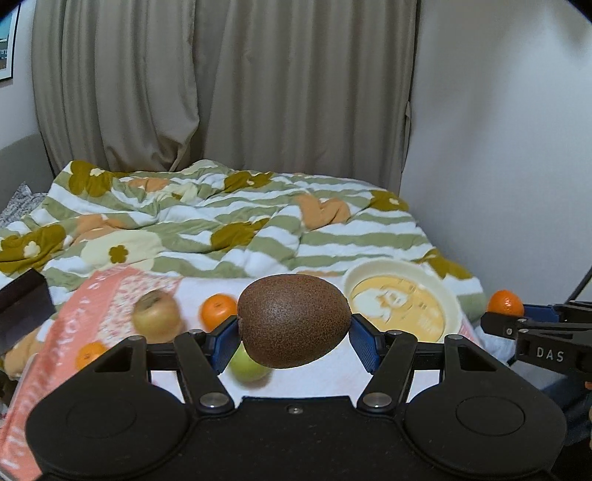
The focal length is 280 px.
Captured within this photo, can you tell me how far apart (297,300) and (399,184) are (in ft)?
4.912

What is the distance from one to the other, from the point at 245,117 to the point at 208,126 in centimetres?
20.0

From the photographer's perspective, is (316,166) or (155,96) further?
(316,166)

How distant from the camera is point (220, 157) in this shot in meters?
1.399

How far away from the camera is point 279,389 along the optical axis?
30.0cm

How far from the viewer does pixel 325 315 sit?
13.0 centimetres

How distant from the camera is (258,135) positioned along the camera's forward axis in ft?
4.485

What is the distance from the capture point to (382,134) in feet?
4.524

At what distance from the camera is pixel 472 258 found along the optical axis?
0.888m

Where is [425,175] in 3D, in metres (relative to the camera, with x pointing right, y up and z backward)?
(0.615, 0.391, -1.174)

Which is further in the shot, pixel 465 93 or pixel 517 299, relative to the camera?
pixel 465 93

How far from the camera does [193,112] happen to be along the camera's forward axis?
112.7cm

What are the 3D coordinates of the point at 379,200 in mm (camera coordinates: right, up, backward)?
(364, 253, -1158)

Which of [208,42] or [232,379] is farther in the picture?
[208,42]

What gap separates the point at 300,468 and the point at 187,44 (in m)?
1.427

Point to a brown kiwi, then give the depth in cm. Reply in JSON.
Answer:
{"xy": [293, 320], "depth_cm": 12.6}

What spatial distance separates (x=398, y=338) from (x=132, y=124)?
149.9cm

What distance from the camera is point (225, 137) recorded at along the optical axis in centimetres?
133.2
